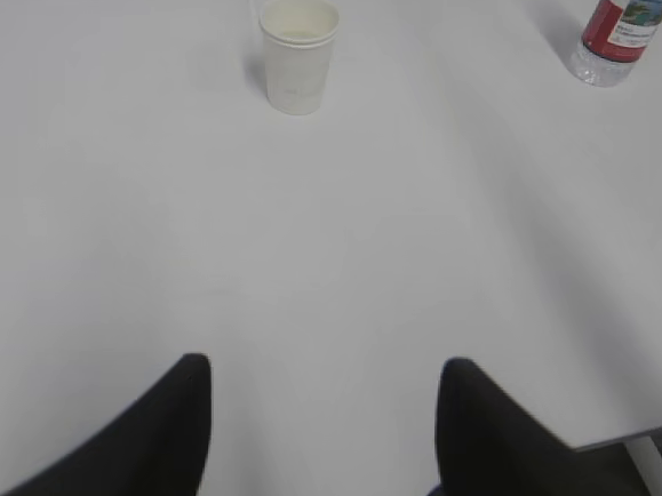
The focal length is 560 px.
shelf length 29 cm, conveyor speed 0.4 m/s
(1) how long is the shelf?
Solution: The shelf is 29 cm long.
(2) Where along the depth axis is the bottle located at (623, 30), counting from the camera? I need it in centimetres. Number only.
Solution: 55.1
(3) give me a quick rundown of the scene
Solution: A plain white tabletop fills most of the view, with a white cup near the top and a clear bottle with a red label in the top right corner. Two dark gripper fingers show at the bottom edge. The middle of the table is empty.
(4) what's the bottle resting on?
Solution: The bottle is on the white tabletop.
(5) What depth does the camera see the spot at (0, 64) at? I need it in centimetres. Number only.
Solution: 52.6
(6) Find the depth of the spot at (484, 300). I need it in centimetres. Number only.
Solution: 41.8
(7) Of the two, the spot at (588, 428) and the spot at (564, 208), which one is farther back?
Solution: spot at (564, 208)
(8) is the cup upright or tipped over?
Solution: The cup is standing upright.
